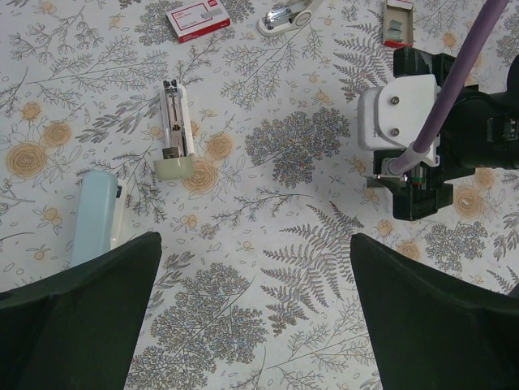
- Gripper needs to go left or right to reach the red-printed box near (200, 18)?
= left
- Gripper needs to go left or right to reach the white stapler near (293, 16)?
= right
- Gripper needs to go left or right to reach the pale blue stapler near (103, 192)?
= left
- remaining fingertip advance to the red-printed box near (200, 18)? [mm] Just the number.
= 328
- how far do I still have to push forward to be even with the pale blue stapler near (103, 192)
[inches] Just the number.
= 4.3
